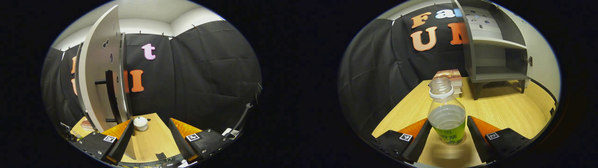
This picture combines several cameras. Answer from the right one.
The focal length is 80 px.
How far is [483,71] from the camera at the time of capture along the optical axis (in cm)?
37.3

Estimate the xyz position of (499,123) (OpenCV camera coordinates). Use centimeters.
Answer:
(18.9, 15.9, 18.9)

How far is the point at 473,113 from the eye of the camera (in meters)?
0.274

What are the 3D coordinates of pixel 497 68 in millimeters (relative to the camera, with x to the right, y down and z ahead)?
(335, -126, 409)

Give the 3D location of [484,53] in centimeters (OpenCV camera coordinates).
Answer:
(26.0, -25.5, 44.4)

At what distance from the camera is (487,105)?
0.973 feet

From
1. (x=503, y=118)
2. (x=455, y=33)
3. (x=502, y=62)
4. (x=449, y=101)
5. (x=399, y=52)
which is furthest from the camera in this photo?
(x=399, y=52)

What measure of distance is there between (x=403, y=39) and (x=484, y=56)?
35.18 inches

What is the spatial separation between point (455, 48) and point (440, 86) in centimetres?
67.1

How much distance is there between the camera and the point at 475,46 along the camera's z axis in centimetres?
42.9

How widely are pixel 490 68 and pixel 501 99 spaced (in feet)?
0.751

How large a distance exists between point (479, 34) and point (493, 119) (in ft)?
2.077

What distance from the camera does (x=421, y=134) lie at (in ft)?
0.253

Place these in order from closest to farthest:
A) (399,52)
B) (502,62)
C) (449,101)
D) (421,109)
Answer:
(449,101) → (421,109) → (502,62) → (399,52)

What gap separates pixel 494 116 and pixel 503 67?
41.2 cm

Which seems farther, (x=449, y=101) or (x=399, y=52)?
(x=399, y=52)

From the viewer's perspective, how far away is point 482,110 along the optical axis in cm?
27.9

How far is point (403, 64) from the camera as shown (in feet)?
2.373

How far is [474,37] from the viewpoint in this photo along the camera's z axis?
0.228 m

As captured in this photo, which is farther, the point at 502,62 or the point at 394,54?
the point at 394,54

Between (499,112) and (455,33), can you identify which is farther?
(455,33)

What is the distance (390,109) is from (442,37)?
972mm

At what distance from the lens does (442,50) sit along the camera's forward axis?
65.1 centimetres
